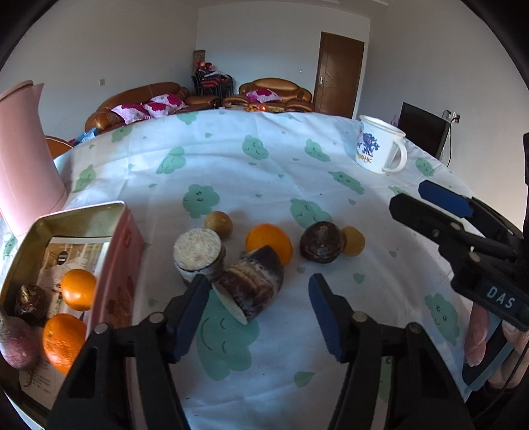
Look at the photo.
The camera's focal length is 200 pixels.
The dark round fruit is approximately 39 millimetres in width.
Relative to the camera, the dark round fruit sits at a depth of 164 millimetres.
